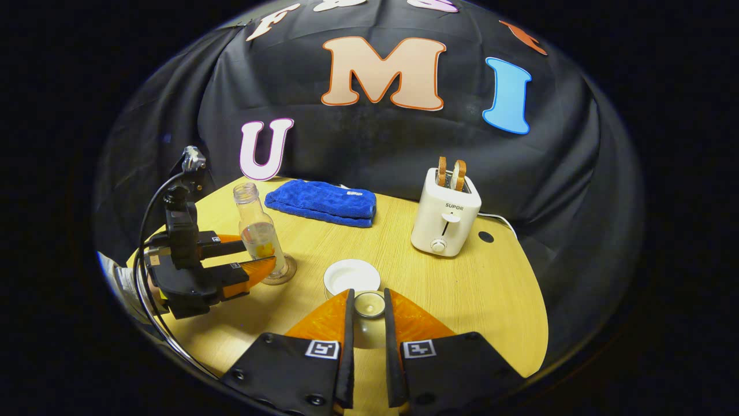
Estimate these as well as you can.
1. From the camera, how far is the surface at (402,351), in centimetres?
6.4 centimetres.
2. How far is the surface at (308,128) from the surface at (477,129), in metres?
0.564 metres.
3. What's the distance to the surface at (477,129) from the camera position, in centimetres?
43.1 centimetres.
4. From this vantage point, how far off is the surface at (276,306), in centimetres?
25.4 centimetres.
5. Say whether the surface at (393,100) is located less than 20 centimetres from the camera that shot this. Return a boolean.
False
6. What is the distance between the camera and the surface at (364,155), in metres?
0.608 metres.
